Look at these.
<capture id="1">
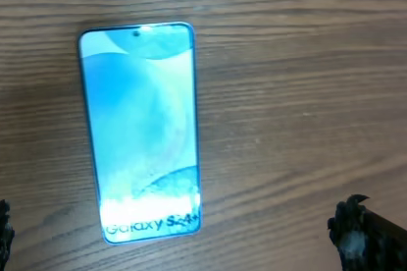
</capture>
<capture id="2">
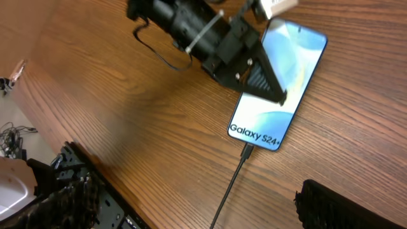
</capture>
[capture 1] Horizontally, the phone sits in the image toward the left.
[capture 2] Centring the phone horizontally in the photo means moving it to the left.
